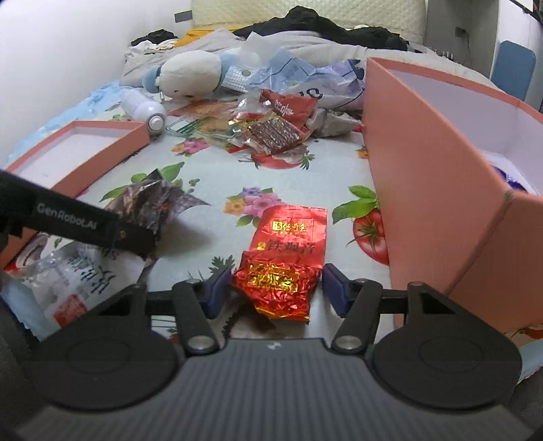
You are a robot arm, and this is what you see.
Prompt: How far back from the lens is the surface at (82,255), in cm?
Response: About 13.4 cm.

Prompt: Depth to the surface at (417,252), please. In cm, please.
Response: About 12.4 cm.

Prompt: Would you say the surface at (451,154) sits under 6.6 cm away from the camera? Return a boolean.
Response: False

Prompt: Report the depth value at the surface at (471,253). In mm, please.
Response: About 70 mm.

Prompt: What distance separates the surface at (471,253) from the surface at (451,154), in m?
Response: About 0.045 m.

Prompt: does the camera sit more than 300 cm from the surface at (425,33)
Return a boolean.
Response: False

